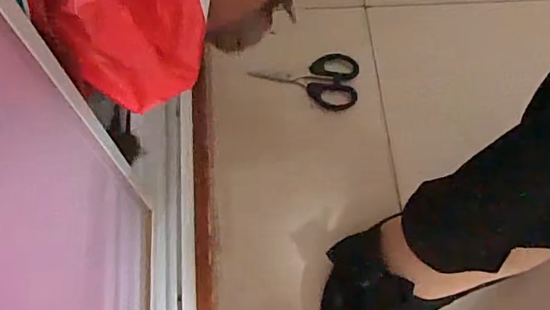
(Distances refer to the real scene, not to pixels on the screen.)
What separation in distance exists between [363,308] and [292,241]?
91mm

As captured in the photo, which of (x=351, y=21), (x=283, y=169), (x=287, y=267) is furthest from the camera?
(x=351, y=21)

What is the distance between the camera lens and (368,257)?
1.414 ft

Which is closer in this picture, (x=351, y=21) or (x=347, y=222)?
(x=347, y=222)

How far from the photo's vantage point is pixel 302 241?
1.542ft

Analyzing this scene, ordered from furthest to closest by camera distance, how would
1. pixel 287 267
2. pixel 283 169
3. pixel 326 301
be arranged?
pixel 283 169 → pixel 287 267 → pixel 326 301

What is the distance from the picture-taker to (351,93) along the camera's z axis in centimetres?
53.4

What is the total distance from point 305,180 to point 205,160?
0.337 ft

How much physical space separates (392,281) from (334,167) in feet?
0.461

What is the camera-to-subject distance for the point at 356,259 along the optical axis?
430 millimetres

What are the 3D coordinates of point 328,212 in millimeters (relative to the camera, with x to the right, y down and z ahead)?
(53, 57, 487)

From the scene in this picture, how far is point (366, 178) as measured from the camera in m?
0.504

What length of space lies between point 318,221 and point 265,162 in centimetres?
8.2

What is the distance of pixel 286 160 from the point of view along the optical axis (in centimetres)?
51.1

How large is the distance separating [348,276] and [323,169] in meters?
0.126

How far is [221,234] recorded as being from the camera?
467 mm

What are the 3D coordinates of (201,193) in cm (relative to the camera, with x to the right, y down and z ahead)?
(-7.3, 3.8, 48.6)

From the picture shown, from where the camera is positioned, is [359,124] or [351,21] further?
[351,21]

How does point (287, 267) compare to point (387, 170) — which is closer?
point (287, 267)

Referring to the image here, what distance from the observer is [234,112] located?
1.705ft

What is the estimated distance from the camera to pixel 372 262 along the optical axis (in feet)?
1.398

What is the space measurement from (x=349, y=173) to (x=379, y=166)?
0.105 ft

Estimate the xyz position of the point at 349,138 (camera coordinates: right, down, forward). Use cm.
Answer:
(7.9, -1.8, 52.1)
